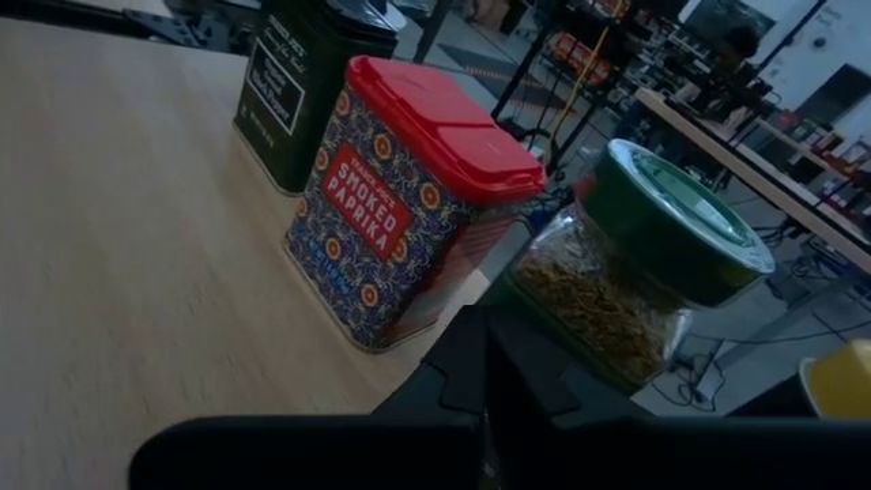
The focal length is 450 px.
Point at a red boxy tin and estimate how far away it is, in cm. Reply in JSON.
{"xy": [422, 178], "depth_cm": 12.5}
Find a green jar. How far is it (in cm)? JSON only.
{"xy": [645, 253], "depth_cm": 8.9}
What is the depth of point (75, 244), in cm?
13.8
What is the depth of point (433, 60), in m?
3.60
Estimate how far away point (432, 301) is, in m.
0.16
